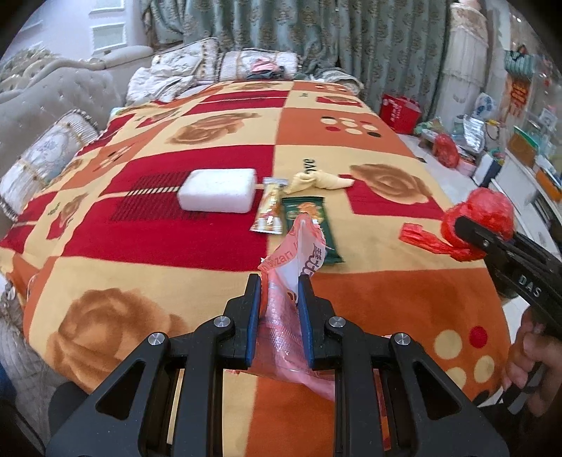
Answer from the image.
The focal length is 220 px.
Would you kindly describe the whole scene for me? A bed with a red, orange and cream patterned cover fills most of the view, with several small items such as wrappers and a white block lying on it. Dark gripper fingers reach in from the bottom, and a hand holds another dark tool at the right. Patterned curtains, pillows and some household clutter can be seen in the background.
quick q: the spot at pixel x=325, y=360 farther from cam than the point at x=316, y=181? No
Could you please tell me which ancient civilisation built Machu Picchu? Machu Picchu was built by the Inca civilisation.
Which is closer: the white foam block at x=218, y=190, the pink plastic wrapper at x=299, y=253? The pink plastic wrapper
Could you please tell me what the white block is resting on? The patterned blanket on the bed.
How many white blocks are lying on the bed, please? There is one white block on the bed.
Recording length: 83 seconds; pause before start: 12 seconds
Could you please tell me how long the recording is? The recording is 83 seconds long.
